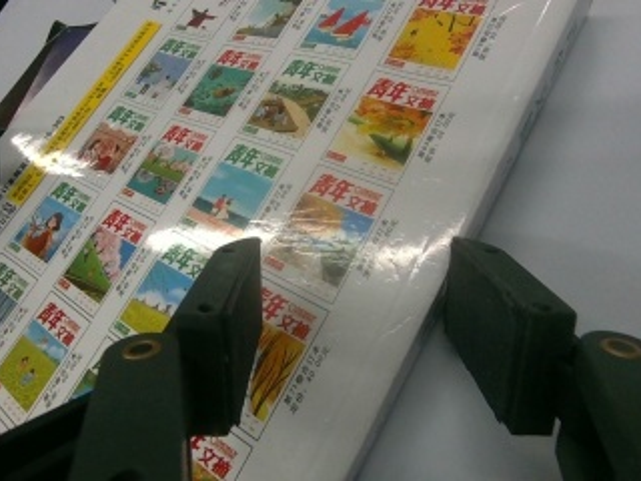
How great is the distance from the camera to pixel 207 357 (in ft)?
0.23

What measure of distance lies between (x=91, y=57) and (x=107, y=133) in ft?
0.16

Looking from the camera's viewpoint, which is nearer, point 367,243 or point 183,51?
point 367,243

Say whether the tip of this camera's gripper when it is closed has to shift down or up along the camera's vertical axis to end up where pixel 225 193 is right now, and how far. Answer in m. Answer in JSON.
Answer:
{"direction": "up", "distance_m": 0.021}

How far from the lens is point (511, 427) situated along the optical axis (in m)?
0.07

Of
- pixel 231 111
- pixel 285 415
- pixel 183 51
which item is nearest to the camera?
pixel 285 415

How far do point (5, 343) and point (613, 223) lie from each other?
0.18 metres

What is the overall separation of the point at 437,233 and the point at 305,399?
0.05 metres

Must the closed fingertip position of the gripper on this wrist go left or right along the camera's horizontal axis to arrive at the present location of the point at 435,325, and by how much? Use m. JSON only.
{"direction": "right", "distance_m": 0.020}

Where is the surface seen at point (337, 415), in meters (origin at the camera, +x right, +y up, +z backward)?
(0.004, -0.041, -0.102)

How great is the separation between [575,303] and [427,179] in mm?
47

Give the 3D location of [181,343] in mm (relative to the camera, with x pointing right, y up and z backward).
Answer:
(-22, -16, -68)

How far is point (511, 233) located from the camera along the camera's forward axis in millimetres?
116

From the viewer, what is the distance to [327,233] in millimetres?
122

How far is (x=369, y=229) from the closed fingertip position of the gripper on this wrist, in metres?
0.01

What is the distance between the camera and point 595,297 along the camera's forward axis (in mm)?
101

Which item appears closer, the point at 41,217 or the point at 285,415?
the point at 285,415

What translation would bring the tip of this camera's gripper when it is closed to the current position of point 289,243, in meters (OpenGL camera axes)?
(-0.016, 0.006, -0.009)

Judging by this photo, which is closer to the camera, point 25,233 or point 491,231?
point 491,231

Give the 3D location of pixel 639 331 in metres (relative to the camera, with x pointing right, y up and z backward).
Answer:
(0.069, -0.020, -0.094)

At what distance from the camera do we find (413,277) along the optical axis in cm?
9.5

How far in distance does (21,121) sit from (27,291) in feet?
0.28

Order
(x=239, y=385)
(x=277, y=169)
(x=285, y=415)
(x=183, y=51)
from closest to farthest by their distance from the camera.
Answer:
1. (x=239, y=385)
2. (x=285, y=415)
3. (x=277, y=169)
4. (x=183, y=51)

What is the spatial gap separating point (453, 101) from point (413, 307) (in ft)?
0.22

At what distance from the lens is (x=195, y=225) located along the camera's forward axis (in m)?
0.12

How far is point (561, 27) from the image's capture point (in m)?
0.12

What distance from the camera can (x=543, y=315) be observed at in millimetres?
64
